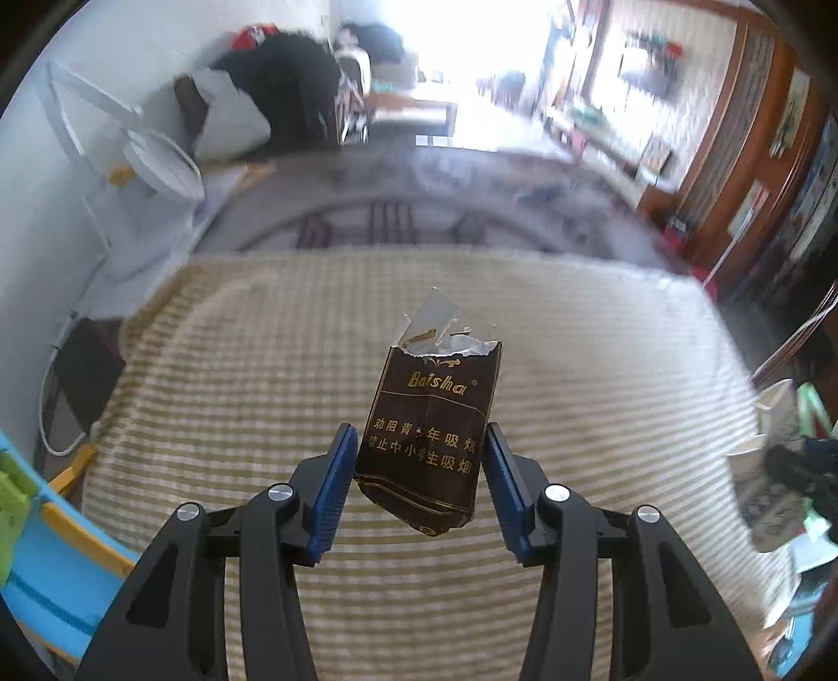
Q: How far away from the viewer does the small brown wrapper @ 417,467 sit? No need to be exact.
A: 102 mm
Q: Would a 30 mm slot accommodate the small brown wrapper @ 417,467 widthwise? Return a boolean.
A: false
